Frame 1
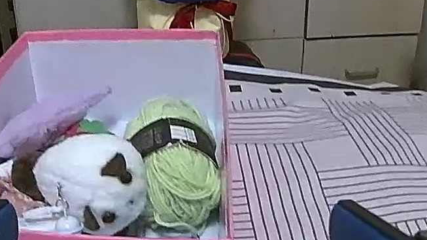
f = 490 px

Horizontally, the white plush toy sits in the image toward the left.
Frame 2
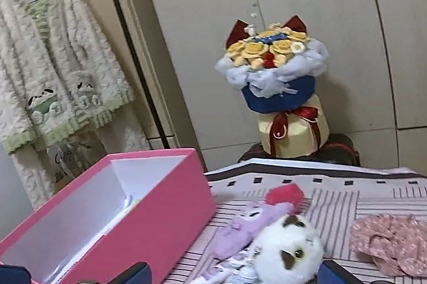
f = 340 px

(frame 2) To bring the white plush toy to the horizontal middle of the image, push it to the left.
